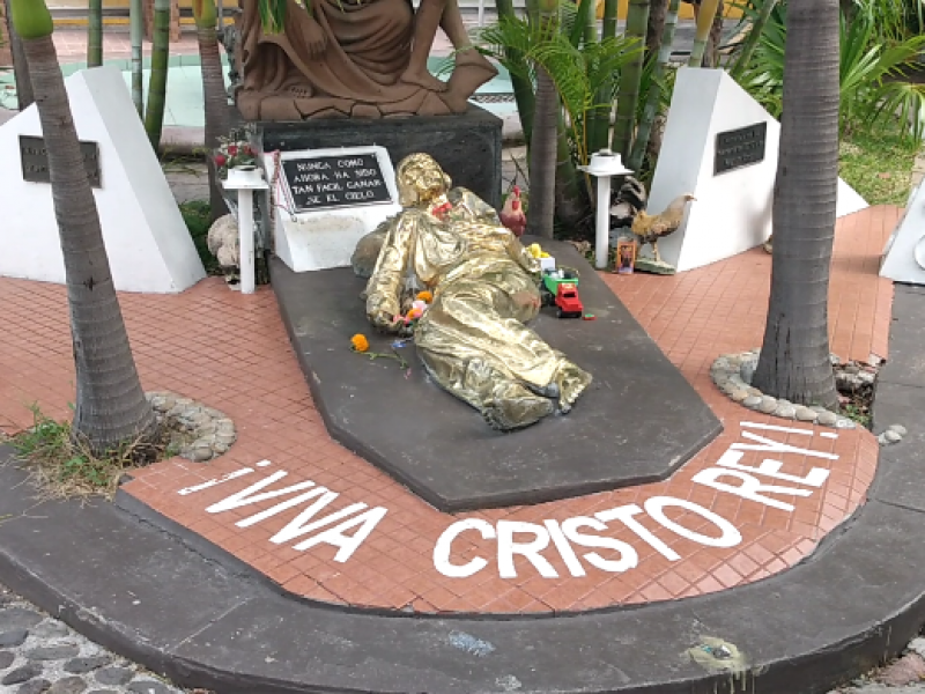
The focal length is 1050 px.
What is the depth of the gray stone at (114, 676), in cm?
381.8
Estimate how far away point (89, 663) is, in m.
3.891
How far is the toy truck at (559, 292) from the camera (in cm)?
648.4
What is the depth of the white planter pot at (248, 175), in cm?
716.8
